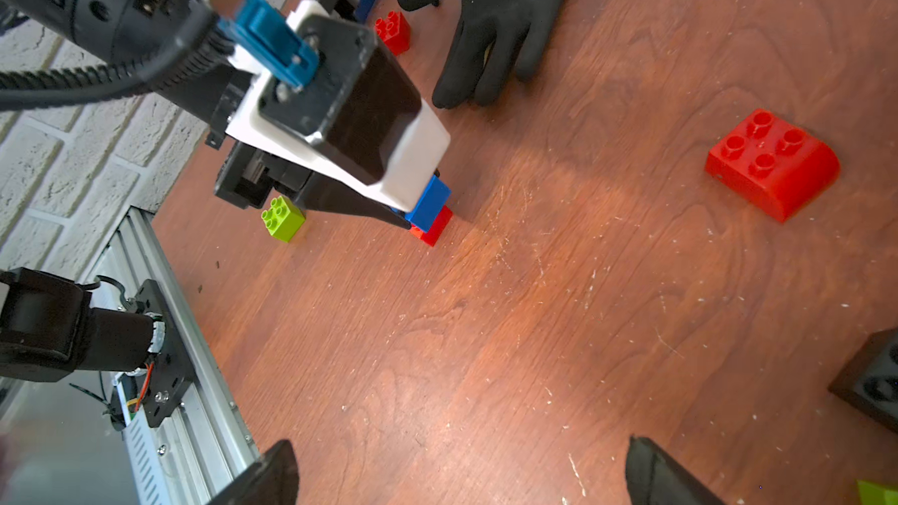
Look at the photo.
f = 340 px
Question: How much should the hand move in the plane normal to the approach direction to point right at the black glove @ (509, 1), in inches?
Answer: 1.4 in to the right, 5.7 in up

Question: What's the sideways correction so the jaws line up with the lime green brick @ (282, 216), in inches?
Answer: 7.4 in to the left

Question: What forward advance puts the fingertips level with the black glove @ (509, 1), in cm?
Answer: 27.7 cm

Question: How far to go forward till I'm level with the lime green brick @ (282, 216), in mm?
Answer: 264 mm

